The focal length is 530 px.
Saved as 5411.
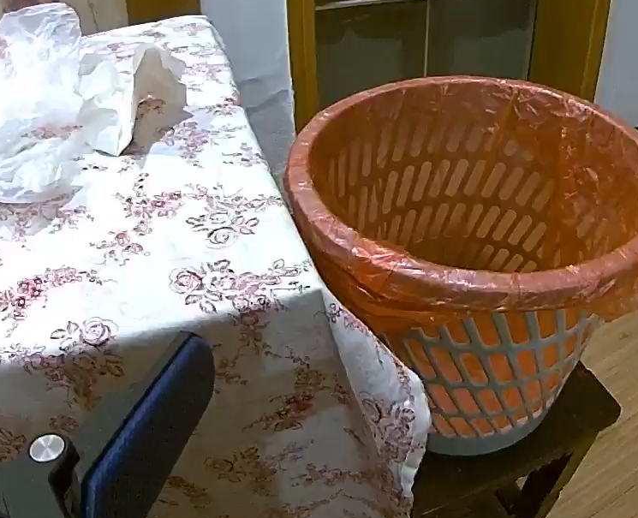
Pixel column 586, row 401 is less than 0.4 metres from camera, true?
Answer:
No
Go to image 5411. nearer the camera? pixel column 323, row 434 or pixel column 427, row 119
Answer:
Pixel column 323, row 434
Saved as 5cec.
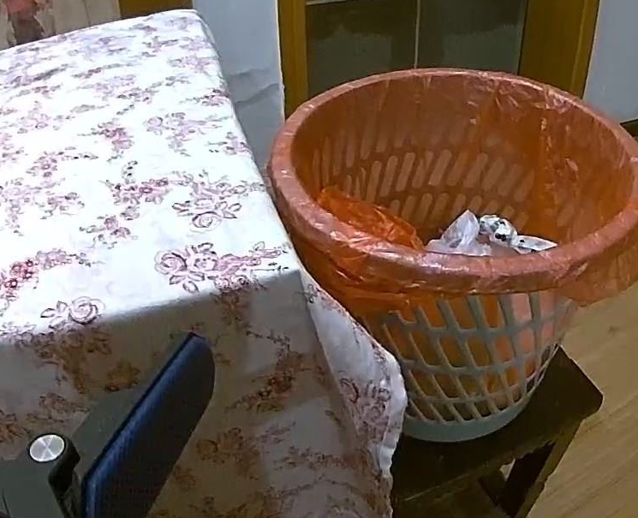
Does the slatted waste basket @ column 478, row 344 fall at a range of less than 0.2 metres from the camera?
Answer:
No
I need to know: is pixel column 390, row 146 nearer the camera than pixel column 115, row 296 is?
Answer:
No
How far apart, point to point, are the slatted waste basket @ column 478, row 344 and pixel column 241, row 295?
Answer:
0.166 metres
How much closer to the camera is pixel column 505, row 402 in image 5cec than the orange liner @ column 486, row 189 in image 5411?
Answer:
0.075 metres
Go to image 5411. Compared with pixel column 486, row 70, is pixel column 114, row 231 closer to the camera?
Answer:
Yes
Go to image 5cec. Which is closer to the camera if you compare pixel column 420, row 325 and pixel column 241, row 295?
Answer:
Pixel column 241, row 295
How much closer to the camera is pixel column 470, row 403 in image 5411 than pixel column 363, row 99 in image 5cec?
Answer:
0.080 metres
